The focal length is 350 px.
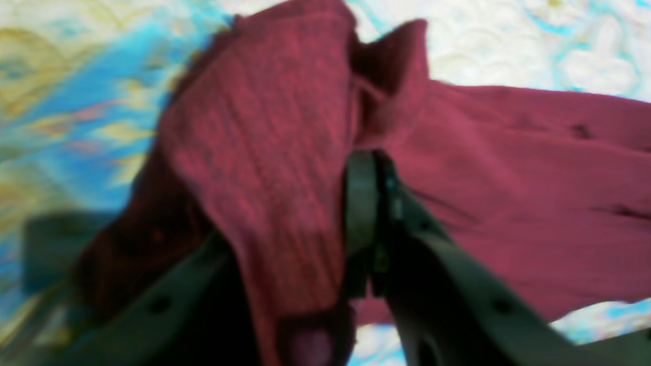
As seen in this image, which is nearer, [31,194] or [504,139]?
[31,194]

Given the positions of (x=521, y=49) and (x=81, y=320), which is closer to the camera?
(x=81, y=320)

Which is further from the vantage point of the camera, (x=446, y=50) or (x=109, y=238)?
(x=446, y=50)

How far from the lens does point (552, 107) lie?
0.752 ft

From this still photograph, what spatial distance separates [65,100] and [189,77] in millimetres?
53

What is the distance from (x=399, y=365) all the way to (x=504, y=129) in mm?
162

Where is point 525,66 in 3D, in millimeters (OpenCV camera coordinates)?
(139, -81, 241)

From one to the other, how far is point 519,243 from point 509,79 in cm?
11.0

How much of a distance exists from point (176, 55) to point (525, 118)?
0.206 m

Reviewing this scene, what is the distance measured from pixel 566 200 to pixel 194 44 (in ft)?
0.807

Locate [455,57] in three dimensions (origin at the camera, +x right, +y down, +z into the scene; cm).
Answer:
(8.3, -7.9, 22.2)

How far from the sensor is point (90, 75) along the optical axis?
161 millimetres

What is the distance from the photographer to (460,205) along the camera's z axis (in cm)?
20.6

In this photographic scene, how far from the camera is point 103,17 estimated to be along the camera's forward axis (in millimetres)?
161

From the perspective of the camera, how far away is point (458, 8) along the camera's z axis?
22.2 centimetres

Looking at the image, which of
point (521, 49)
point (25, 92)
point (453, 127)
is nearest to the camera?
point (25, 92)

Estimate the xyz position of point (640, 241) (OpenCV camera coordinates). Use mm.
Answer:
(243, 45, 257)

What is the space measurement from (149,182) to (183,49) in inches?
2.59

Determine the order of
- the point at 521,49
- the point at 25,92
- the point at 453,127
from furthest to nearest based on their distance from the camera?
the point at 521,49, the point at 453,127, the point at 25,92

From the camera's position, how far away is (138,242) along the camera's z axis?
0.503 feet

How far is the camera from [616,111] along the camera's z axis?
0.802 feet

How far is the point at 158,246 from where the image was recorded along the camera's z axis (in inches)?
6.06

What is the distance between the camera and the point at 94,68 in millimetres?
161
